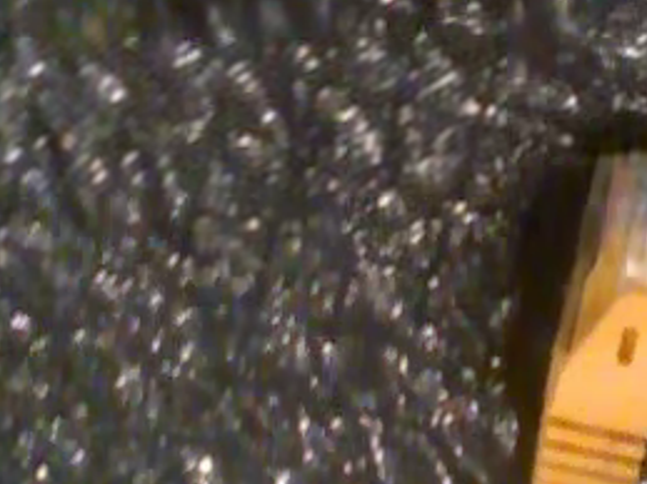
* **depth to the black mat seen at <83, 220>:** 0.166 m
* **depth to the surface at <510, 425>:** 0.170 m
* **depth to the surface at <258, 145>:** 0.162 m
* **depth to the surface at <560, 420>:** 0.157 m
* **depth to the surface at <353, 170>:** 0.161 m
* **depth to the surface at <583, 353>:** 0.153 m
